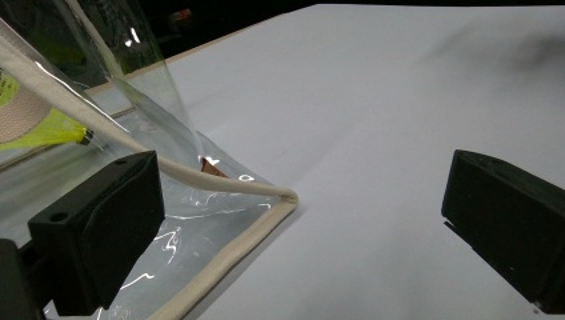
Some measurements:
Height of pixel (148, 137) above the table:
0 inches
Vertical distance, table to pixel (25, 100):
3 inches
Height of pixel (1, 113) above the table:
3 inches
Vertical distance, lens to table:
5 inches
